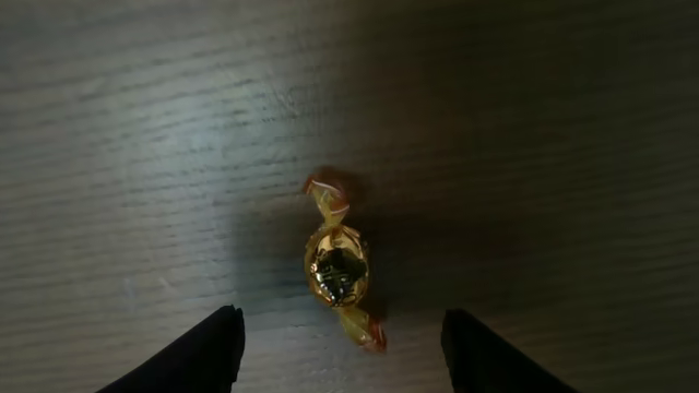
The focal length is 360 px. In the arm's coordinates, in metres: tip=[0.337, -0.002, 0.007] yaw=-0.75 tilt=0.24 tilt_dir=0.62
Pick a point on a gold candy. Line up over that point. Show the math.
Gold candy: at (340, 268)
Where the gripper would land: (348, 302)
Error right in the picture ≈ -0.003 m
Error up in the picture ≈ 0.011 m
Picture right, in the arm's axes = (cos(yaw), sin(yaw)) = (cos(-0.75), sin(-0.75)) = (0.732, -0.682)
Picture up, in the arm's axes = (-sin(yaw), cos(yaw)) = (0.682, 0.732)
Move = error right × picture right + error up × picture up = -0.003 × (0.732, -0.682) + 0.011 × (0.682, 0.732) = (0.005, 0.010) m
Goal = tip + move = (0.337, -0.002) + (0.005, 0.010) = (0.342, 0.008) m
Distance to move = √(0.005² + 0.010²) = 0.011 m
Lined up before the move (within 0.02 m)? 0.011 < 0.02, so yes
